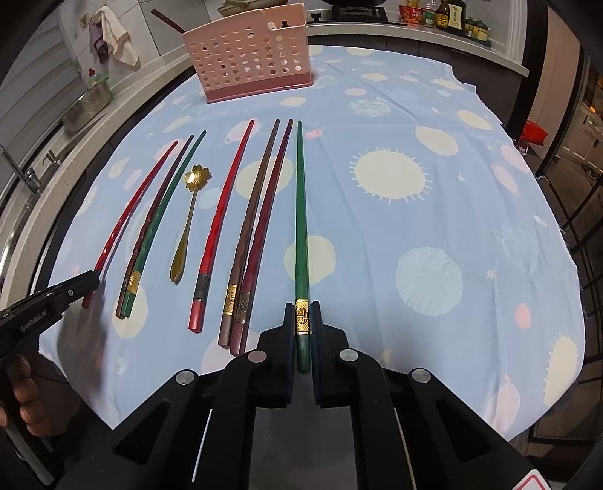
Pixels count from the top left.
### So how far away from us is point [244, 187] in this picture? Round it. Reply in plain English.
From where the picture was taken, point [244, 187] is about 19 cm away.

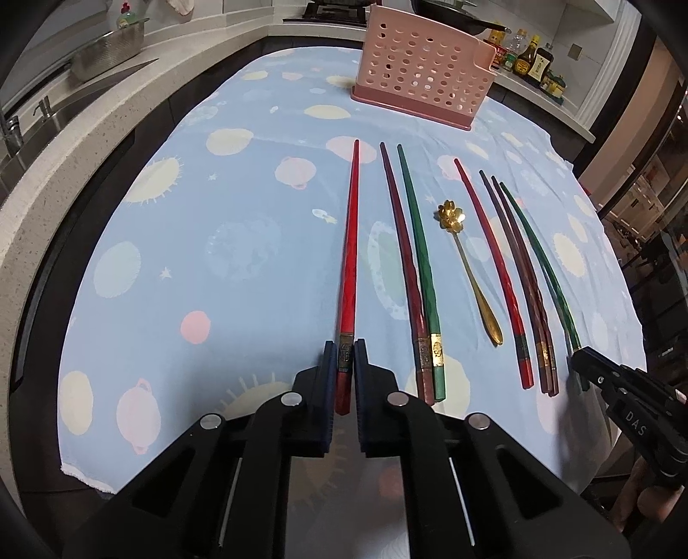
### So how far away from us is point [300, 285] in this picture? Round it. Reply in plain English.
From where the picture was taken, point [300, 285] is about 16 cm away.

